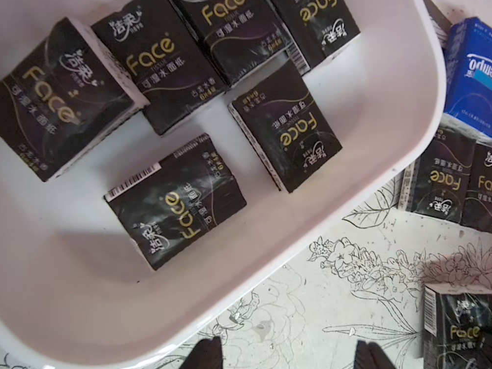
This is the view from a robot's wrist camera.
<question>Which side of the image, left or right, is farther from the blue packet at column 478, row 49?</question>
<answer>left</answer>
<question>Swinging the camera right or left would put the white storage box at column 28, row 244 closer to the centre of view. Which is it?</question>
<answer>left</answer>
